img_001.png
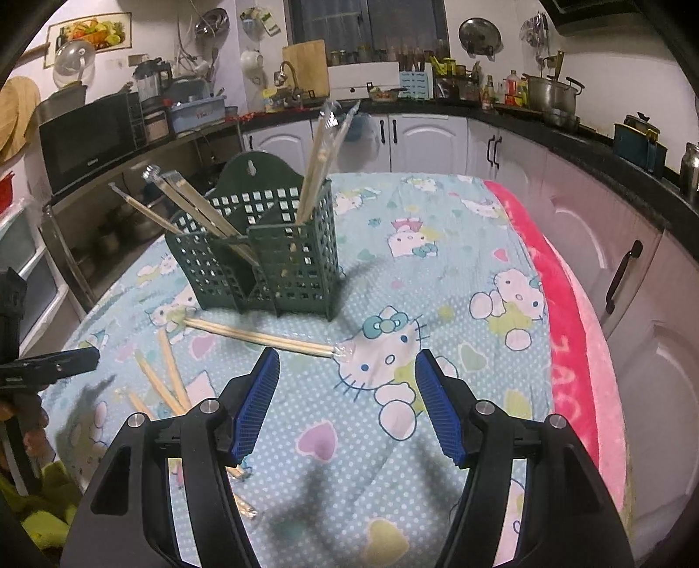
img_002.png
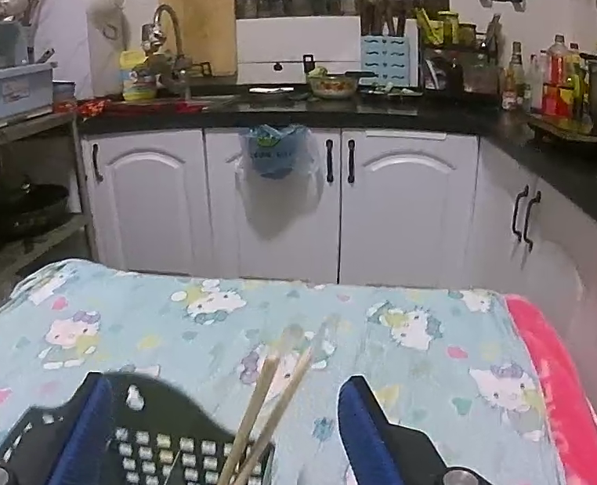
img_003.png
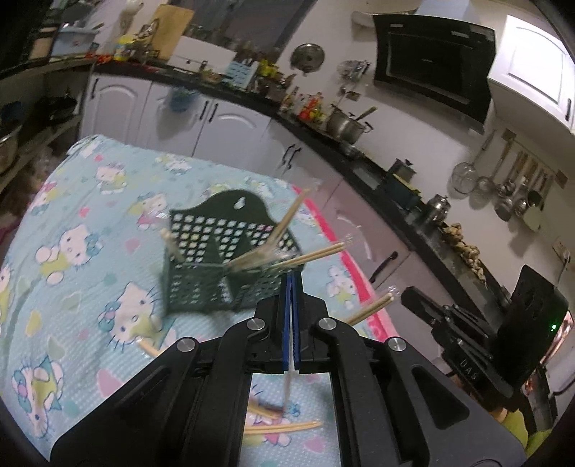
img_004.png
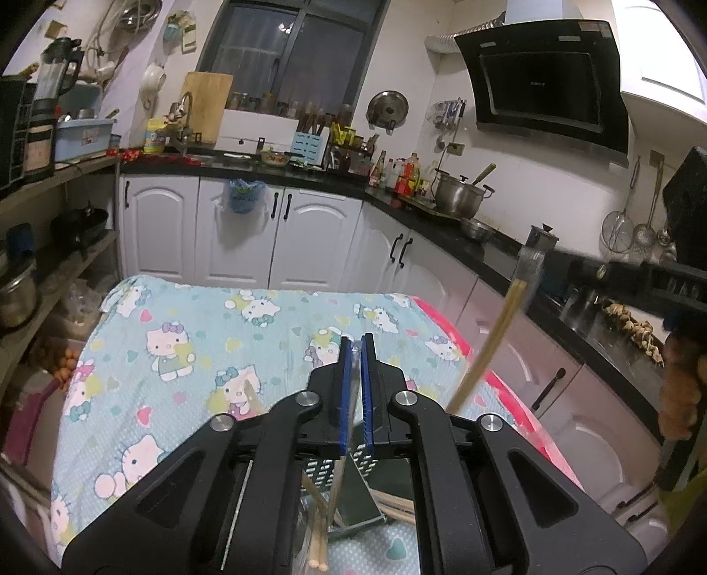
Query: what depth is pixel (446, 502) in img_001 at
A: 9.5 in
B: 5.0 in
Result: B: 5.0 in
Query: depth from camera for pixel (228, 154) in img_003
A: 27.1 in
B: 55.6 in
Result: B: 55.6 in
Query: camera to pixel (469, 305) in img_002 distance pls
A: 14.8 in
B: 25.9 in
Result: B: 25.9 in
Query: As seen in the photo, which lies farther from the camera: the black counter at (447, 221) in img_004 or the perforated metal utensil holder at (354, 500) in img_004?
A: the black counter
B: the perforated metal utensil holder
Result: A: the black counter
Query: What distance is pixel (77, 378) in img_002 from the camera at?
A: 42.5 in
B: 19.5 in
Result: B: 19.5 in
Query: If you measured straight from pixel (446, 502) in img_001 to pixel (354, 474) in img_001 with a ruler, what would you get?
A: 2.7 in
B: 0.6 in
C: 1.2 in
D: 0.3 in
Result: A: 2.7 in
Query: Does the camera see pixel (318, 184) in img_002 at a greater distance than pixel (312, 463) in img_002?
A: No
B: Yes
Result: B: Yes
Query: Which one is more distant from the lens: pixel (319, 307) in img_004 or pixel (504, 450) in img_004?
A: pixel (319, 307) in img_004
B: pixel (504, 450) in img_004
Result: A: pixel (319, 307) in img_004
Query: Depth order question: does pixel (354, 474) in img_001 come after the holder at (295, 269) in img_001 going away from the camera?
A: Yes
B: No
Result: B: No
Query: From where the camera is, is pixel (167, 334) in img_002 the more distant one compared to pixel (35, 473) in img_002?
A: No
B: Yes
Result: B: Yes
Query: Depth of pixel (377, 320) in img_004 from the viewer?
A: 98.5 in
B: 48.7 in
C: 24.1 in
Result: C: 24.1 in
